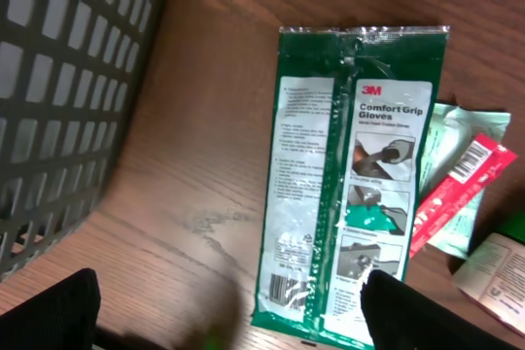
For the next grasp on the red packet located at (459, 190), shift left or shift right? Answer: right
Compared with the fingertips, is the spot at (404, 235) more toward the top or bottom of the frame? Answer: top
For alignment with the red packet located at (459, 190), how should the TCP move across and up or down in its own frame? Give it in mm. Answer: right: 193, down: 53
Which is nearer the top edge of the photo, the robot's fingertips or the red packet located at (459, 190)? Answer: the red packet located at (459, 190)
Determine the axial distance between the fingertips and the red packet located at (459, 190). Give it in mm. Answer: 157
